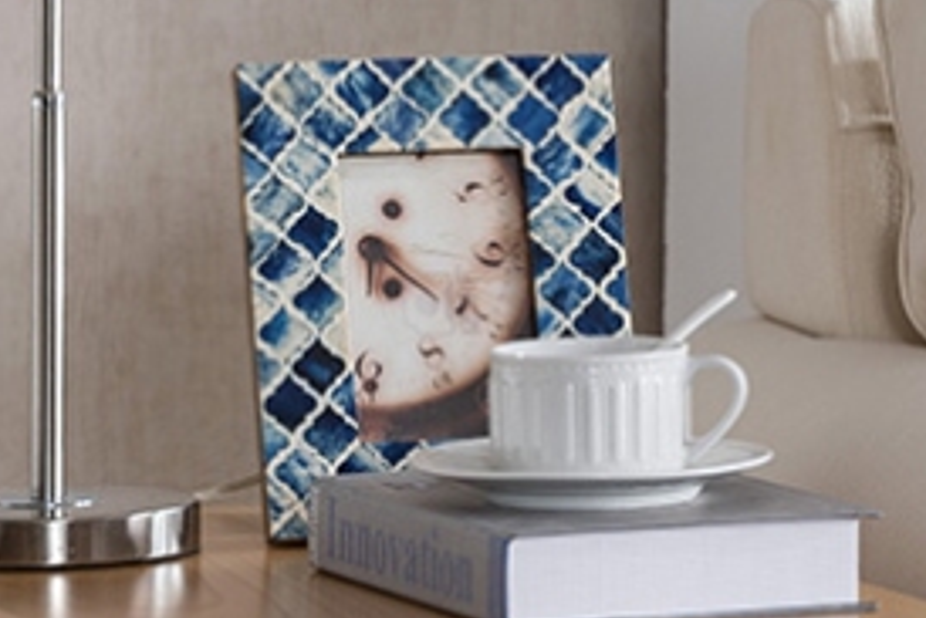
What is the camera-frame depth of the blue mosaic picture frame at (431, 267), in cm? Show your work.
Edge pixels: (296, 59), (296, 543)
Actual size parallel to the image plane ≈ 21.7 cm
Apparent size = 543 - 59 = 484 px
Focal length ≈ 10490 px
Depth = focal length × actual size / apparent size = 10490 × 21.7 / 484 = 470.3 cm
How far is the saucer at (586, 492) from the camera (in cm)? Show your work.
Edge pixels: (401, 470), (754, 472)
Actual size parallel to the image plane ≈ 15.2 cm
Apparent size = √((754 - 401)² + (472 - 470)²) = 353 px
Depth = focal length × actual size / apparent size = 10490 × 15.2 / 353 = 451.7 cm
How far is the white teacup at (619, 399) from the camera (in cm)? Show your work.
Edge pixels: (489, 407), (745, 407)
Actual size parallel to the image plane ≈ 11.1 cm
Apparent size = 745 - 489 = 256 px
Depth = focal length × actual size / apparent size = 10490 × 11.1 / 256 = 454.8 cm
